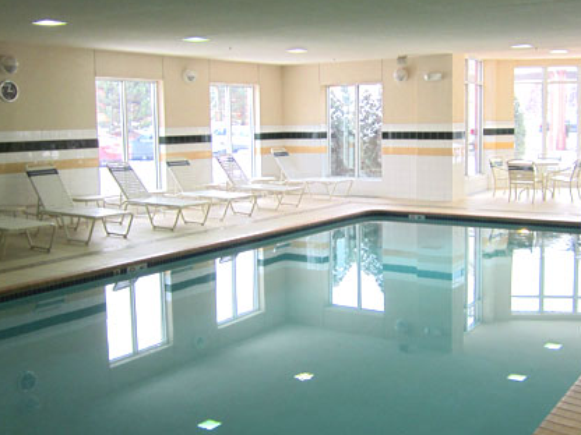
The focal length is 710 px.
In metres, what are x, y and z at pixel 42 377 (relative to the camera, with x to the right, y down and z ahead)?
(-1.64, 1.06, 4.81)

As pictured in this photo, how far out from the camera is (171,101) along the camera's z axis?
11.4 m

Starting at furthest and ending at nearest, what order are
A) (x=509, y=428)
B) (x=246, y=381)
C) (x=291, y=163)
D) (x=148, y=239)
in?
(x=291, y=163), (x=148, y=239), (x=246, y=381), (x=509, y=428)

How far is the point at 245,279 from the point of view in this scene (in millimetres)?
7218

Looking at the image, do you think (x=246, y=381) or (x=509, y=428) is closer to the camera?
(x=509, y=428)

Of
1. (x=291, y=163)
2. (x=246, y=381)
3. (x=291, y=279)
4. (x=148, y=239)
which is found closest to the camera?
(x=246, y=381)

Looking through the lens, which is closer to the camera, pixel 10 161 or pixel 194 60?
pixel 10 161

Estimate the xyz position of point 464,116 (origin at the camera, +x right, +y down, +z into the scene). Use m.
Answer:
(2.98, -1.74, 11.96)

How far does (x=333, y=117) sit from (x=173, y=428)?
33.2 feet

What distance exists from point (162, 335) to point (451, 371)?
7.44 ft

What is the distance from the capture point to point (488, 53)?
11863 millimetres

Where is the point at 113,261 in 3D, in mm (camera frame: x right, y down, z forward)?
(-1779, 442, 7265)

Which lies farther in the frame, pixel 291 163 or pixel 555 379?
pixel 291 163

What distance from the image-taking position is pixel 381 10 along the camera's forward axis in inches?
255

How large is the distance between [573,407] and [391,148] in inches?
355

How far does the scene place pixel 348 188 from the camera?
12.8 metres

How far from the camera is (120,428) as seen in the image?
12.9 ft

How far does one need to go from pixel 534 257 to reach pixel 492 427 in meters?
4.43

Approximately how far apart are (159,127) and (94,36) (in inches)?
117

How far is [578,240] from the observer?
8.58 m

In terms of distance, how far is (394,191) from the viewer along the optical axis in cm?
1246

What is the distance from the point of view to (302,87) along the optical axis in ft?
44.4

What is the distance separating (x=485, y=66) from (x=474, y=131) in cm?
132
